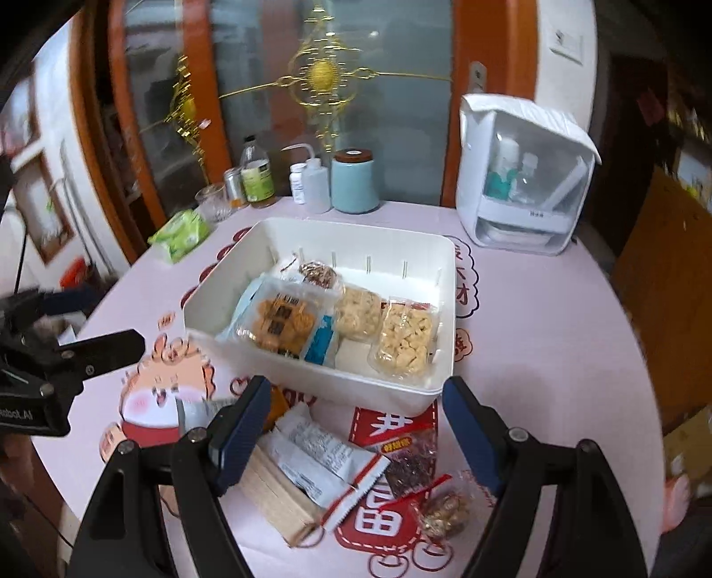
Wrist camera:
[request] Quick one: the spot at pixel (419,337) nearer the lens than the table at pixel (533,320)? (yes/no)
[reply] yes
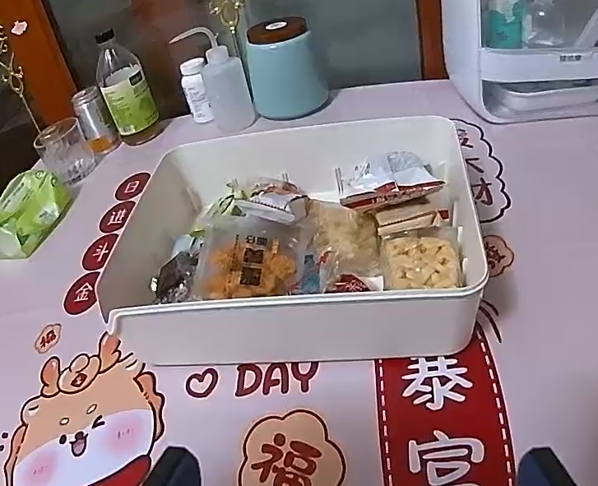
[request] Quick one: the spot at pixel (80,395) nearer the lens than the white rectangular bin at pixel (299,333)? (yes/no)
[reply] no
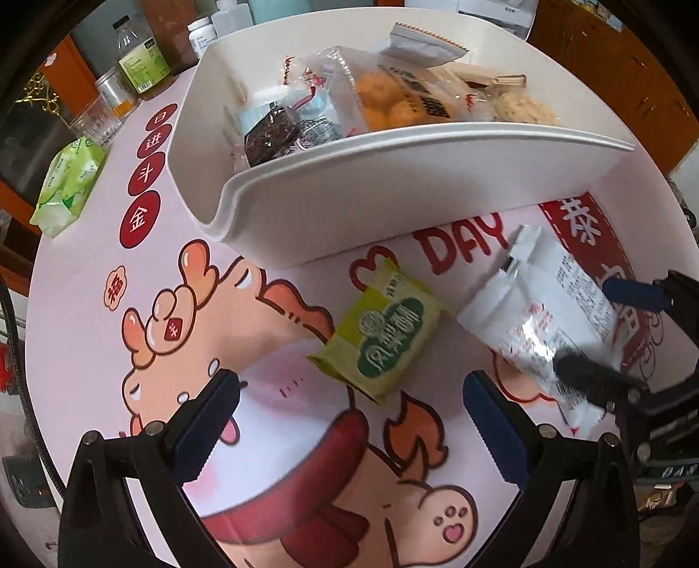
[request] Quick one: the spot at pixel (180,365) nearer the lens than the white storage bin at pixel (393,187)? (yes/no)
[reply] no
